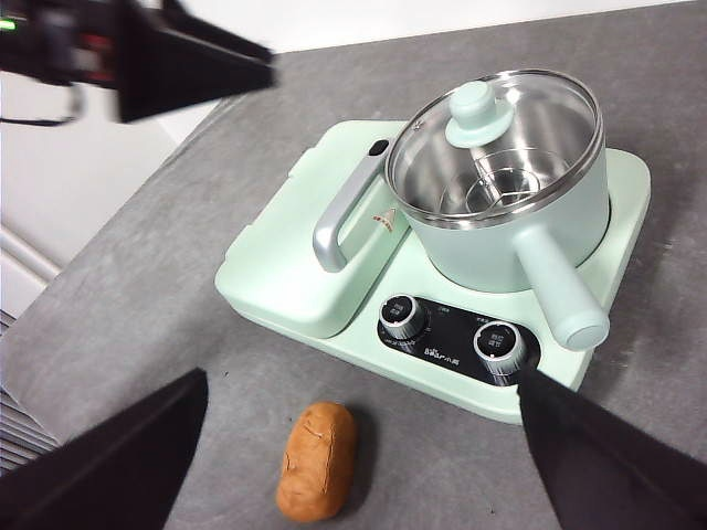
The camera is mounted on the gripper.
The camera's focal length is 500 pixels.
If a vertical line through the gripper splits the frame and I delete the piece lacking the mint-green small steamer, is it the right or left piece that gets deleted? Left.
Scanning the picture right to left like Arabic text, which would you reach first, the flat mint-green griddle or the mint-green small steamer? The mint-green small steamer.
